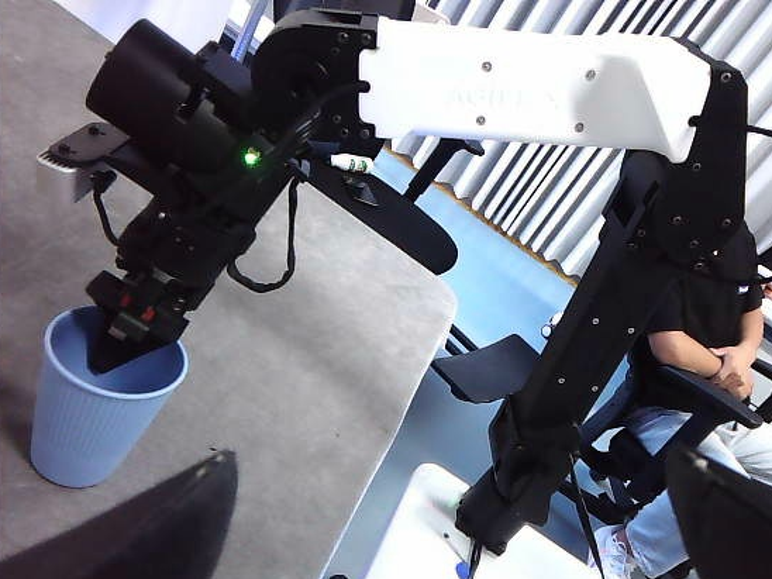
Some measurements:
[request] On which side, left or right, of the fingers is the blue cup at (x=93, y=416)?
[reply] left
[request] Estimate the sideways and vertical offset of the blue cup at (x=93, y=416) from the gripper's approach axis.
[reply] left by 0.217 m, then down by 0.108 m
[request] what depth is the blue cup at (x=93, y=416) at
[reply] 0.389 m
